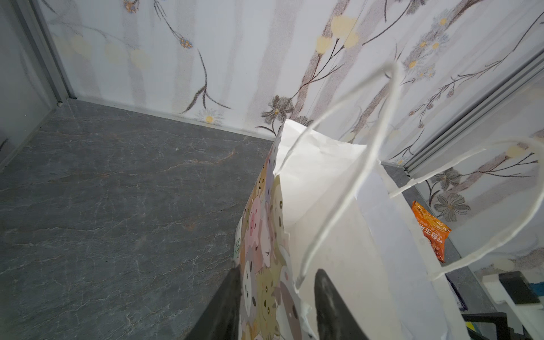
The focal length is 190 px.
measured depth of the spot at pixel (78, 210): 0.30 meters.
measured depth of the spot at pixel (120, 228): 0.31 meters.
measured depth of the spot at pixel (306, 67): 0.50 meters.
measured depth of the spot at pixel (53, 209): 0.29 meters.
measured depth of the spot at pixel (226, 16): 0.39 meters.
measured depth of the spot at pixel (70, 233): 0.28 meters.
